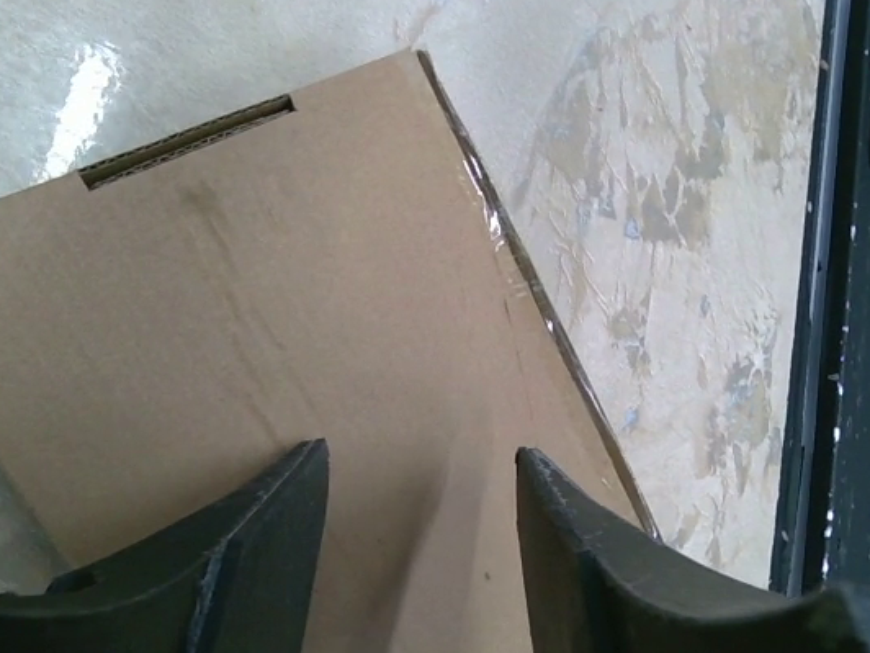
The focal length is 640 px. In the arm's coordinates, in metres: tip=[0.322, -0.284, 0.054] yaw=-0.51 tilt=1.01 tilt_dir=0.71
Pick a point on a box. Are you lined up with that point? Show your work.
Box: pixel (291, 270)
Going straight down, the gripper lands at: (398, 455)
Offset right in the image ≈ -0.028 m
Offset up in the image ≈ 0.043 m
Image right, in the arm's axes = (cos(yaw), sin(yaw)) = (cos(-0.51), sin(-0.51)) = (0.873, -0.488)
Image up, in the arm's axes = (-sin(yaw), cos(yaw)) = (0.488, 0.873)
Move = offset right · image right + offset up · image up = -0.028 · (0.873, -0.488) + 0.043 · (0.488, 0.873) = (-0.003, 0.051) m
New position = tip + move = (0.322, -0.284) + (-0.003, 0.051) = (0.319, -0.233) m
Distance to move = √((-0.003)² + 0.051²) = 0.051 m
Lined up (within 0.02 m)? 0.051 ≥ 0.02, so no
